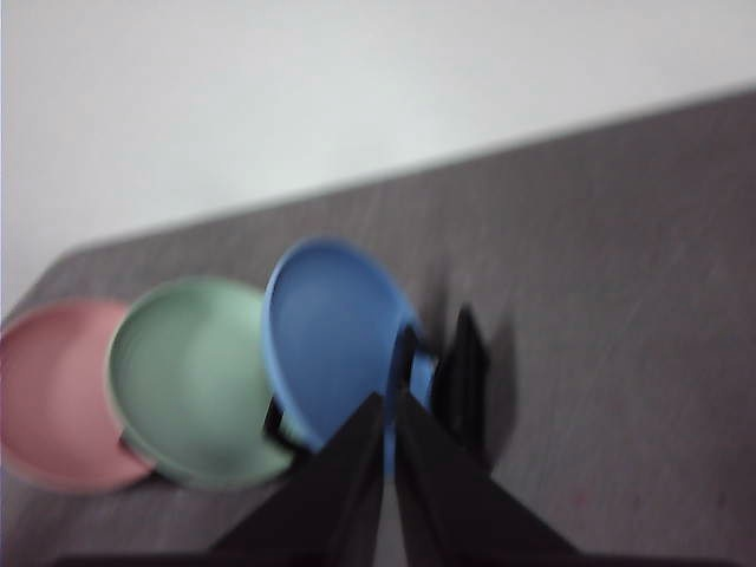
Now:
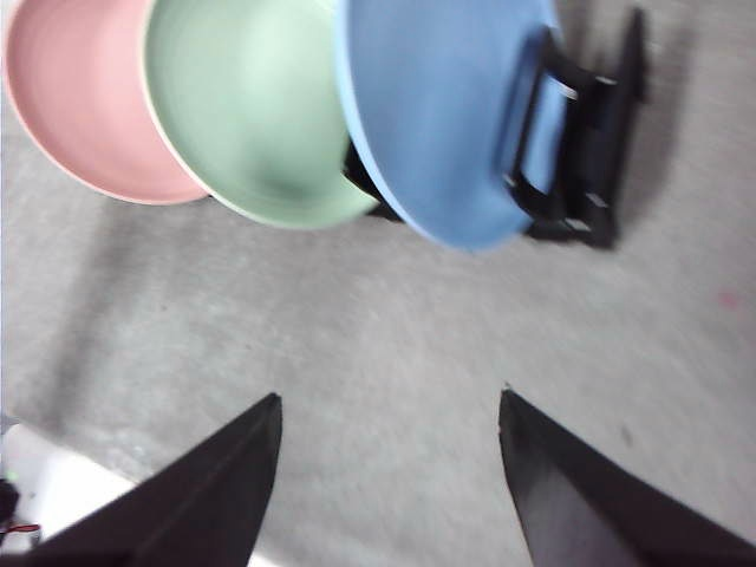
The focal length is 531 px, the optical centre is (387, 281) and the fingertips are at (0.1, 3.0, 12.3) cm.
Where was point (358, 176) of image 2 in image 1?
[277, 433]
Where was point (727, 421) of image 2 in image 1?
out of view
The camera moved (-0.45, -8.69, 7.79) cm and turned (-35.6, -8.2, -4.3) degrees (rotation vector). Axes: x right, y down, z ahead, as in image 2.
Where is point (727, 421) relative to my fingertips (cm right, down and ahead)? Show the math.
Same point in image 1: out of view, so can't triangulate
Depth by eye ≈ 29.8 cm
Right of the camera ≈ 18.9 cm
Down from the camera ≈ 7.8 cm
Offset = (right, down, depth) - fingertips = (18.9, 7.8, 29.8) - (0.1, 3.0, 12.3) = (18.8, 4.8, 17.5) cm
Is that point where the fingertips would close? no
